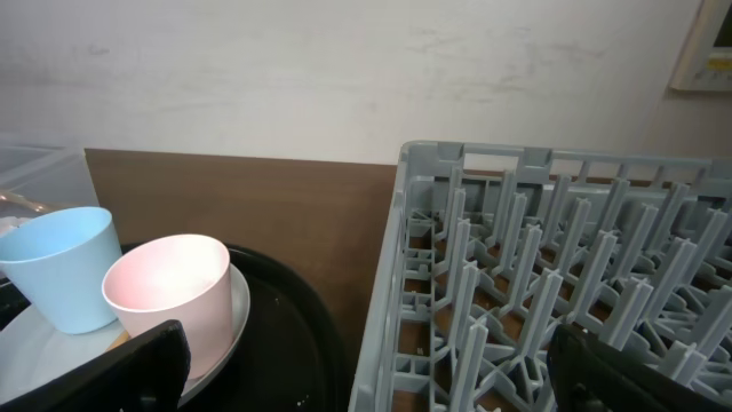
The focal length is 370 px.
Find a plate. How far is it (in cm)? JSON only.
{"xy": [41, 353], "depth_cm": 28.7}
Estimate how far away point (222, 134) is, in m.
0.639
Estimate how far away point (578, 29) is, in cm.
49.8
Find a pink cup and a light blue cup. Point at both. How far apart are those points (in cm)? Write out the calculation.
Pink cup: pixel (166, 282), depth ≈ 27.5 cm
Light blue cup: pixel (54, 255), depth ≈ 25.1 cm
Offset in the image plane ≈ 6.8 cm
Depth offset = 27.5 - 25.1 = 2.4 cm
Distance = √(offset in the image plane² + depth offset²) = √(6.8² + 2.4²) = 7.2 cm
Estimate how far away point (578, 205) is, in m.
0.327
